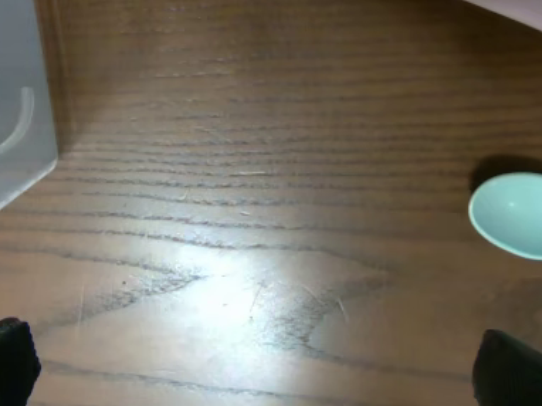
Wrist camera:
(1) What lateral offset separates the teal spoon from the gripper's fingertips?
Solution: 110 mm right
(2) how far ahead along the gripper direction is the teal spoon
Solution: around 87 mm
